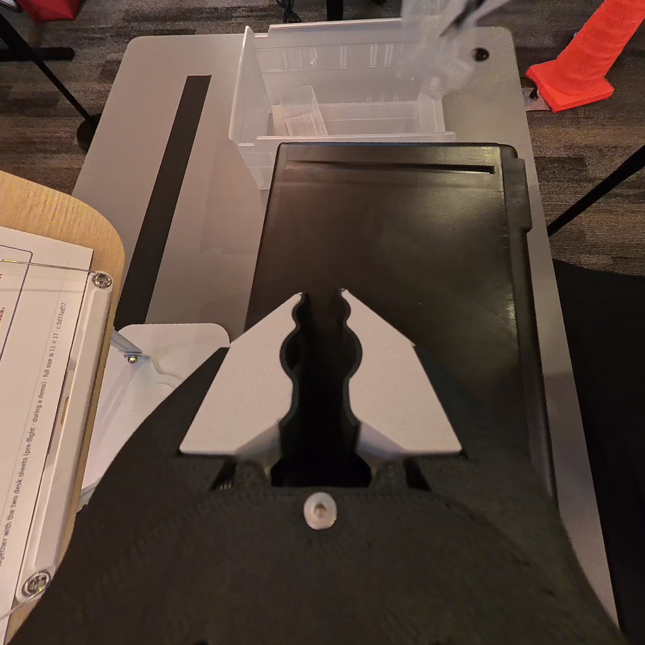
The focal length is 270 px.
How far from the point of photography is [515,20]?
1503mm

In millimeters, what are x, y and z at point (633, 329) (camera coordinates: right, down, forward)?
(408, 9, 355)

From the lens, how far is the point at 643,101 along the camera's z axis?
4.267 feet

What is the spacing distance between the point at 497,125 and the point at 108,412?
2.381ft

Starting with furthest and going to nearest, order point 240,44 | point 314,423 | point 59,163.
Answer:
point 59,163, point 240,44, point 314,423

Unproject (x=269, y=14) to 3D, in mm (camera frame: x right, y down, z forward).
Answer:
(-316, -1837, 1616)

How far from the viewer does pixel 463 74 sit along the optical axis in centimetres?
48.4

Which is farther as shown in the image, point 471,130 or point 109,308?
point 471,130

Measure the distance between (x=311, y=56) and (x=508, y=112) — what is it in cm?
33.6

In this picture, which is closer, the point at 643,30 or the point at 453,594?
the point at 453,594

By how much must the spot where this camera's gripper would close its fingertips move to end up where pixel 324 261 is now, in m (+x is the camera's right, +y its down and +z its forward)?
(0.001, -0.021, 0.009)

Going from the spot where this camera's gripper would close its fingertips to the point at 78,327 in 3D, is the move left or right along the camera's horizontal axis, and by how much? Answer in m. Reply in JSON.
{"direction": "left", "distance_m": 0.182}

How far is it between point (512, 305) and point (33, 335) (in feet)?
1.001

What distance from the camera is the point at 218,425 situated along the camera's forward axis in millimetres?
68

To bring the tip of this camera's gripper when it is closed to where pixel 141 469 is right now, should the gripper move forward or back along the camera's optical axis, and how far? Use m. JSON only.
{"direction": "back", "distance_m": 0.092}

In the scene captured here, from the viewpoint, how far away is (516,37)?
1.464m

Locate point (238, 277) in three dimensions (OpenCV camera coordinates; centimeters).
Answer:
(-12.5, -6.6, 39.9)

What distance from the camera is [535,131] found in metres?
1.286

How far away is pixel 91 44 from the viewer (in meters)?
1.621

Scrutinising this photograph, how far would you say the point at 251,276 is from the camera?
39.8 centimetres

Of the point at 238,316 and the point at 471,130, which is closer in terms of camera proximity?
the point at 238,316

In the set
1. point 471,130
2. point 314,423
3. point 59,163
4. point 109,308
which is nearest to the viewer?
point 314,423

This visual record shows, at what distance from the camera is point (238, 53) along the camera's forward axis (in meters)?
0.531

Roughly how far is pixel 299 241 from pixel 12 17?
3.159 metres

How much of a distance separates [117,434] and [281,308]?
14.18 inches

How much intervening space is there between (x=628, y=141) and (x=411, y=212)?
1886 mm

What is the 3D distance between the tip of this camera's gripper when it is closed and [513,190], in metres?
0.134
